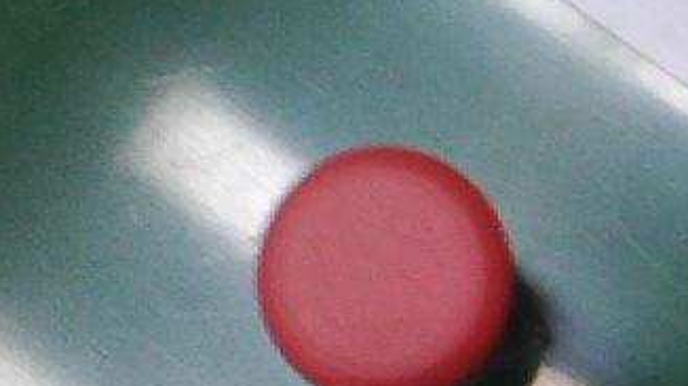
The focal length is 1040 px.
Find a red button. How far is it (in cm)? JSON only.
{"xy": [385, 277], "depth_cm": 13.6}
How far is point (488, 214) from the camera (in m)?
0.138
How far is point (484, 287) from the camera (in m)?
0.135
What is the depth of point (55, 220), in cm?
22.9
